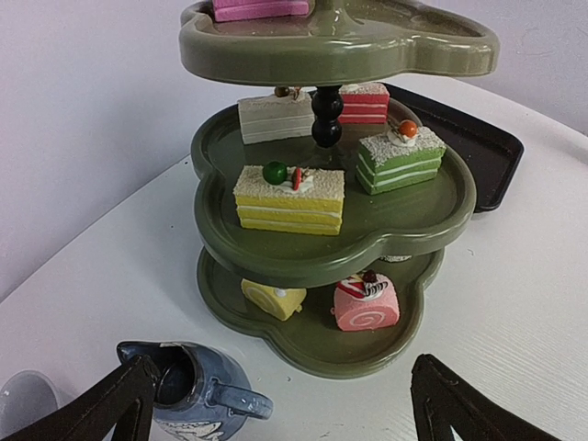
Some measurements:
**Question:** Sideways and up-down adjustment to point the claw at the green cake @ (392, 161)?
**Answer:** 73 mm to the right and 35 mm up

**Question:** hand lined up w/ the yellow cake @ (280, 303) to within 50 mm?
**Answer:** no

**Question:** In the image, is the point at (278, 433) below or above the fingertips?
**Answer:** below

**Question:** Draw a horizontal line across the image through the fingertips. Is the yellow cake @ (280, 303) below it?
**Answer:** no

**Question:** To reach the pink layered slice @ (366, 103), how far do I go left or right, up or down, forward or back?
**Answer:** 76 mm to the right, 65 mm up and 234 mm forward

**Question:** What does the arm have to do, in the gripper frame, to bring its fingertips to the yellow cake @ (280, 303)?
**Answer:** 4 mm to the left, 100 mm down and 152 mm forward

